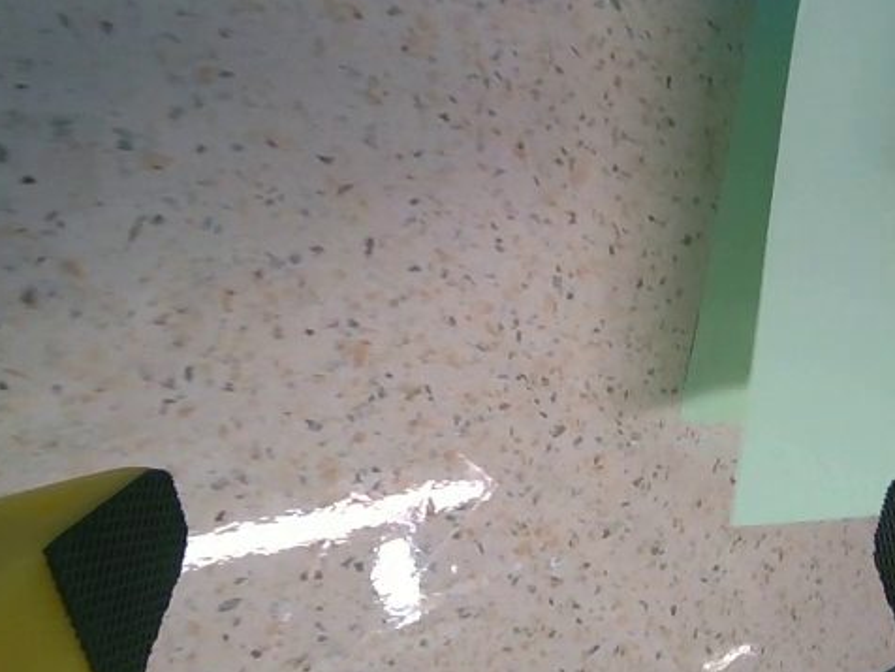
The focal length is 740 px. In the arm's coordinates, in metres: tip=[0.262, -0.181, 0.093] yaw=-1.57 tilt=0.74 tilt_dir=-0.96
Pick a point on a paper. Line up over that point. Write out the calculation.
Paper: at (877, 162)
Spot straight below the gripper: (304, 370)
Offset right in the picture ≈ 0.136 m
Offset up in the picture ≈ 0.047 m
Picture right, in the arm's axes = (cos(yaw), sin(yaw)) = (cos(-1.57), sin(-1.57)) = (0.001, -1.000)
Picture up, in the arm's axes = (-sin(yaw), cos(yaw)) = (1.000, 0.001)
Move = offset right × picture right + offset up × picture up = 0.136 × (0.001, -1.000) + 0.047 × (1.000, 0.001) = (0.047, -0.136) m
Goal = tip + move = (0.262, -0.181) + (0.047, -0.136) = (0.309, -0.317) m
Distance to move = √(0.047² + (-0.136)²) = 0.144 m
Lined up already (within 0.02 m)? 0.144 ≥ 0.02, so no
